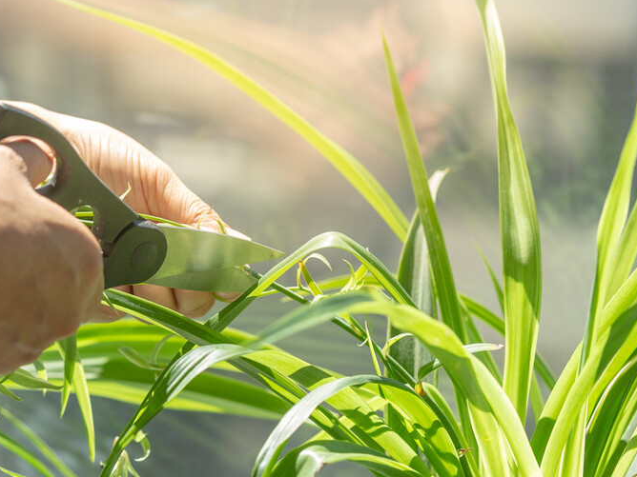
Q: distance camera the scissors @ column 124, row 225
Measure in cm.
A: 41.8 cm from the camera.
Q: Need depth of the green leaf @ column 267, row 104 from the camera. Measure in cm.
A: Estimated at 53.0 cm.
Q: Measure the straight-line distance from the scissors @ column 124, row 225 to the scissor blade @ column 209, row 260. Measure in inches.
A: Approximately 1.8 in.
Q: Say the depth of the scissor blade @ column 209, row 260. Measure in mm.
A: Looks like 441 mm.
